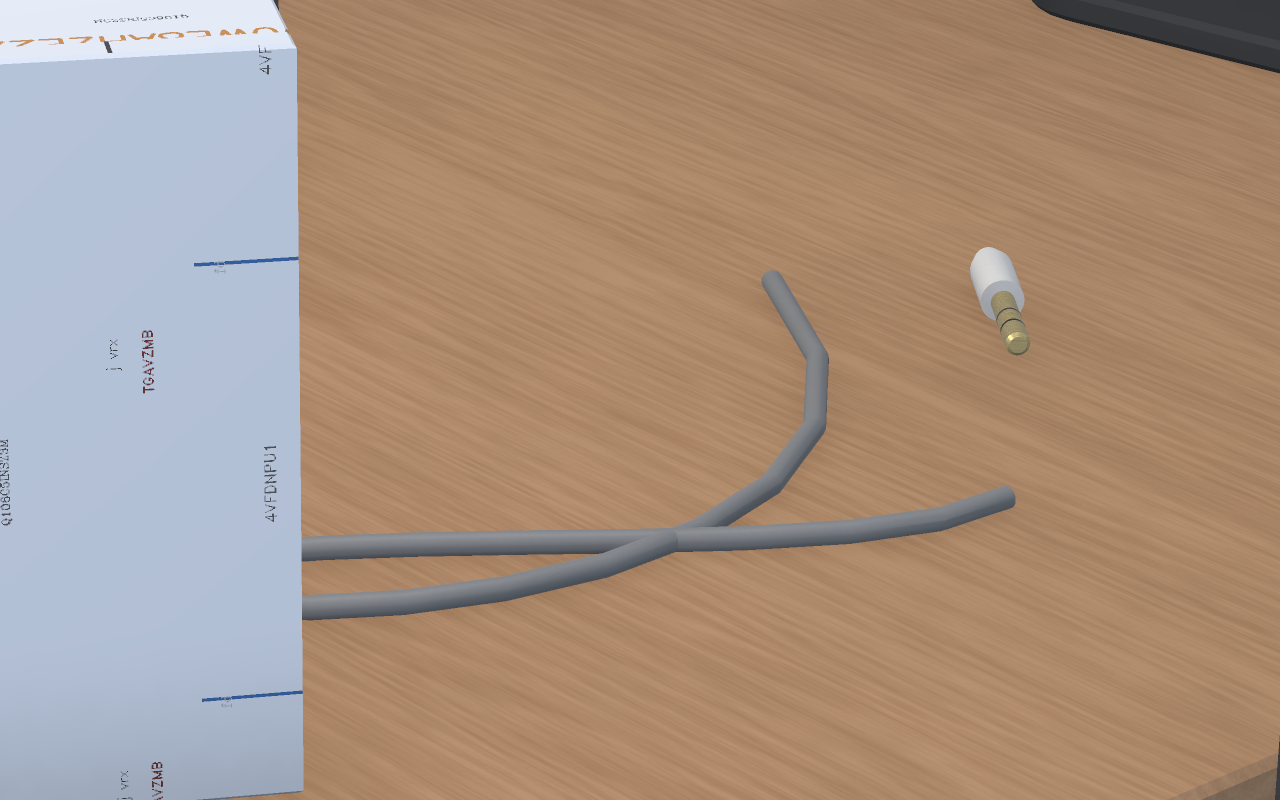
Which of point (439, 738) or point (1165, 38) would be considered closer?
point (439, 738)

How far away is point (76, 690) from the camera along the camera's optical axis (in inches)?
40.09

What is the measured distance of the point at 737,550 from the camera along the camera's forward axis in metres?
1.154

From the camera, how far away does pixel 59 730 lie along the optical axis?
102.1 centimetres

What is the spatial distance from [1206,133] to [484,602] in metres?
0.378

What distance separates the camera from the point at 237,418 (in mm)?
1003

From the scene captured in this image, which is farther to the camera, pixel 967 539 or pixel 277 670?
pixel 967 539

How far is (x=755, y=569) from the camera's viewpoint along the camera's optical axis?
114.5cm

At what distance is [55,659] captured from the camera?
1014mm

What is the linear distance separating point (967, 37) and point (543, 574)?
415 mm

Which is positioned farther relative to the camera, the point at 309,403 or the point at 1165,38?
the point at 1165,38

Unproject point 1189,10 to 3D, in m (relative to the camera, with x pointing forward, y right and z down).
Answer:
(1.493, 0.164, -0.116)

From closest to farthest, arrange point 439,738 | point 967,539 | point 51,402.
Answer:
point 51,402 < point 439,738 < point 967,539

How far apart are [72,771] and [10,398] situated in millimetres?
85

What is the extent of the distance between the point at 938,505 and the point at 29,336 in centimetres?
27.5

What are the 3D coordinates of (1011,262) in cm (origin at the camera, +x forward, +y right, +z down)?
(130.3, 9.7, -3.6)

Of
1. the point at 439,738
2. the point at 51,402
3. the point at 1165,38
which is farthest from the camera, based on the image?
the point at 1165,38

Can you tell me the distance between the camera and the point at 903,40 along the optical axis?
149.4cm

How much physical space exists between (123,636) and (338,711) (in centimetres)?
7.4

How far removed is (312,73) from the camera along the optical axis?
1457 millimetres

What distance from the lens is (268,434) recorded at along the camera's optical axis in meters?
1.006

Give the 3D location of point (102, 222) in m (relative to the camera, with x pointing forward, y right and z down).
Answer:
(0.980, -0.106, -0.035)

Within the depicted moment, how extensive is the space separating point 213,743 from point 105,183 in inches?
4.96
